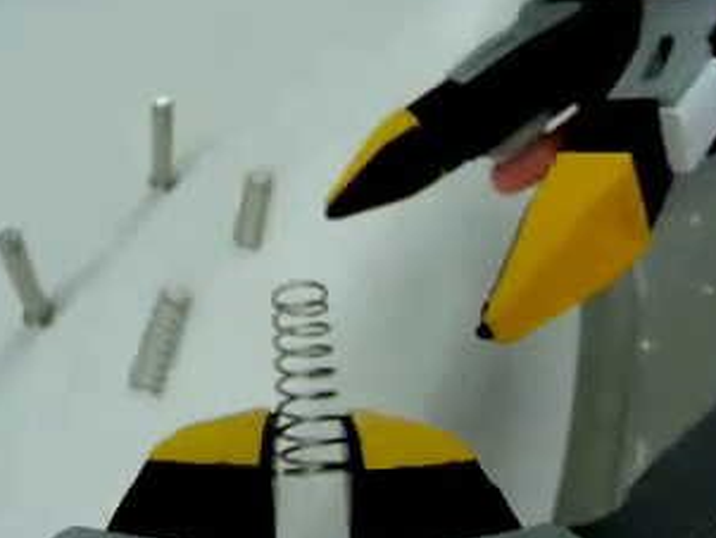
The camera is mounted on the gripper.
Along the viewing direction, how far away is pixel (265, 379) (centimetres)?
22.4

ok so pixel (553, 186) and pixel (134, 265), which one is further away from the camera in this shot
pixel (134, 265)

Measure how much further back pixel (457, 248) is relative to pixel (151, 320). Answer in centimetres.
8.7

Who is nearer to the camera, pixel (198, 139) or pixel (586, 448)?
pixel (586, 448)

What is the direct line distance between pixel (265, 379) and pixel (134, 265) (centimetres)?
9.0

